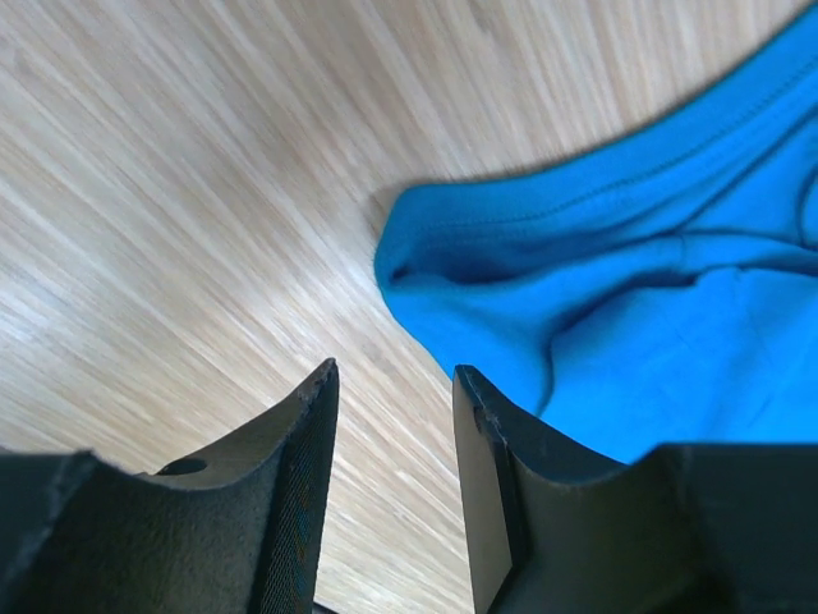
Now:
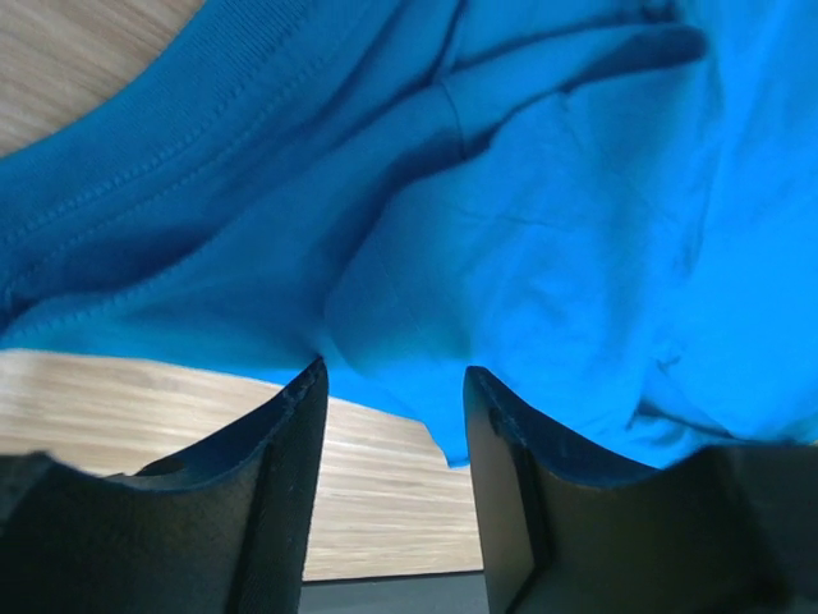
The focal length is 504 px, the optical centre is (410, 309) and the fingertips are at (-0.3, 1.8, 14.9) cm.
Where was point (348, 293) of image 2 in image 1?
[563, 345]
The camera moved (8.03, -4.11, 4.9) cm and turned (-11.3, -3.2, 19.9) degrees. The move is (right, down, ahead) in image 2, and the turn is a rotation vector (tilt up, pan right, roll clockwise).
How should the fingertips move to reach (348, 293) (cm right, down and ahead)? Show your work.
Match in image 1: (563, 345)
Lens distortion: small
With the camera's turn undone = (563, 345) rotated by (11.3, 3.2, -19.9) degrees = (582, 185)
Shift in x = 582 - 348 = 234 px
Pixels from centre = 582 - 410 = 172 px
Depth = (focal length × move right - pixels from centre × move ahead) / shift = (504 × 8.03 - 172 × 4.9) / 234 = (4047.12 - 842.8) / 234 = 3204.32 / 234 = 13.7 cm
Right of the camera = (x - centre x) × depth / focal length = (348 - 410) × 13.7 / 504 = -1.7 cm
Down from the camera = (y - centre y) × depth / focal length = (293 - 309) × 13.7 / 504 = -0.4 cm
Offset = (right, down, depth) - fingertips = (-1.7, -0.4, 13.7) - (-0.3, 1.8, 14.9) = (-1.4, -2.2, -1.2) cm
Between the fingers? no
